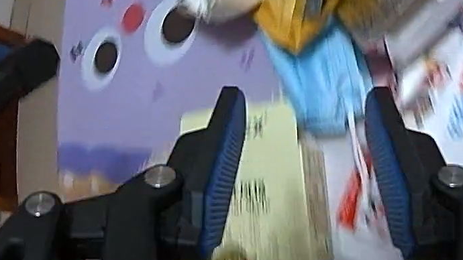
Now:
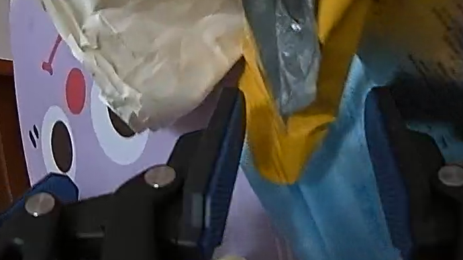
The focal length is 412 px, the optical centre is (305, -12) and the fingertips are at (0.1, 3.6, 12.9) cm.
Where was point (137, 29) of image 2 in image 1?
out of view
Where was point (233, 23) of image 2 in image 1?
out of view
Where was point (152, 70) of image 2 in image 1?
out of view
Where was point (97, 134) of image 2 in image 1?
[146, 46]
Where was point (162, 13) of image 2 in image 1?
out of view
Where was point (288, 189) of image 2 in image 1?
[289, 56]
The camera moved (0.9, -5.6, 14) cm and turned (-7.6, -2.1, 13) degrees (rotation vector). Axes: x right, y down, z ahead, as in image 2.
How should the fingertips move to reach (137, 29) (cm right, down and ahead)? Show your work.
Match in image 1: out of view, so can't triangulate
Estimated depth ≈ 12.5 cm
Right of the camera ≈ -5.4 cm
Down from the camera ≈ 1.3 cm
Offset = (right, down, depth) − fingertips = (-5.4, 1.3, 12.5) − (0.1, 3.6, 12.9) = (-5.5, -2.3, -0.4) cm
Between the fingers? no
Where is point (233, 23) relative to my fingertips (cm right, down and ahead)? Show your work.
Match in image 1: out of view, so can't triangulate
Estimated depth ≈ 14.2 cm
Right of the camera = (x − centre x) × depth ÷ focal length = (233 − 305) × 14.2 ÷ 412 = -2.5 cm
Down from the camera = (y − centre y) × depth ÷ focal length = (23 − (-12)) × 14.2 ÷ 412 = 1.2 cm
Offset = (right, down, depth) − fingertips = (-2.5, 1.2, 14.2) − (0.1, 3.6, 12.9) = (-2.6, -2.4, 1.3) cm
Between the fingers? no
